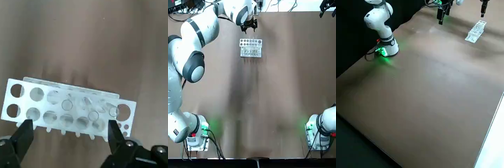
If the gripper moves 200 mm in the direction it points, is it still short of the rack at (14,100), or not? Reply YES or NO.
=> NO
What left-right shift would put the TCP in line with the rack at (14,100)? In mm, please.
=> left by 100
